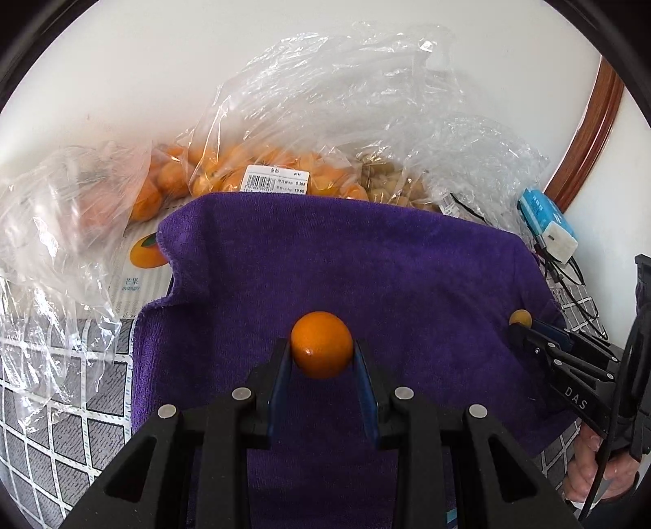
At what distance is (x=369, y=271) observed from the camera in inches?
7.32

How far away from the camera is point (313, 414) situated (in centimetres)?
12.0

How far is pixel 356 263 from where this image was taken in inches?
7.37

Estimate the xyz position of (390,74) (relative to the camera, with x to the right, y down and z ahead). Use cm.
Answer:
(7.1, -21.3, 18.3)

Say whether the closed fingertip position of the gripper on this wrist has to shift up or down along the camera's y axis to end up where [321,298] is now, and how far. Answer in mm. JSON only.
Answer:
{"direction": "up", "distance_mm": 25}

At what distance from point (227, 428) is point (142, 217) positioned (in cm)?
20.4

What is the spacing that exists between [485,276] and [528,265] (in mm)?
66

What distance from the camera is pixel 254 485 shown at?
0.299 ft

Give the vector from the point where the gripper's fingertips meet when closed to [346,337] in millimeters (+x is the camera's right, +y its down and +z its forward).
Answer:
(12, -10, -20)

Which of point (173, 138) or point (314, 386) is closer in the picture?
point (314, 386)

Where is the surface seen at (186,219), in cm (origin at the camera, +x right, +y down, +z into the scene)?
(-8.9, -4.2, 14.3)

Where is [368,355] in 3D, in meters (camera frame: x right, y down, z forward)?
(0.020, 0.031, 0.102)

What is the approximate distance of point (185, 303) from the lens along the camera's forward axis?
0.12m

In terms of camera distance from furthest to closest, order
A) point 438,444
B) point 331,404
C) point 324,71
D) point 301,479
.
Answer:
1. point 324,71
2. point 331,404
3. point 301,479
4. point 438,444

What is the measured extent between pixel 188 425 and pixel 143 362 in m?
0.05

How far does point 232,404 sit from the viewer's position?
70mm

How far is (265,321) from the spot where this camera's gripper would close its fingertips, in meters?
0.04

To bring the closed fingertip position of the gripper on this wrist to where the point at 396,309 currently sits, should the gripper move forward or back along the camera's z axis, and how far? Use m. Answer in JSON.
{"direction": "forward", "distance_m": 0.040}

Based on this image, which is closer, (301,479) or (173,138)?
(301,479)

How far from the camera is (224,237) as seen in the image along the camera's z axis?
6.31 inches

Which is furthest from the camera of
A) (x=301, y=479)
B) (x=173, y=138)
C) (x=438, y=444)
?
(x=173, y=138)

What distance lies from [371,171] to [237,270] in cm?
16.8

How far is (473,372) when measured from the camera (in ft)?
0.49

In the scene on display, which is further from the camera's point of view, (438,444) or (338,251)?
(338,251)

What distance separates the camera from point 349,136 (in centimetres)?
22.4

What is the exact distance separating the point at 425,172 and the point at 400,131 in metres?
0.06

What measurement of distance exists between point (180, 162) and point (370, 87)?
20.4 cm
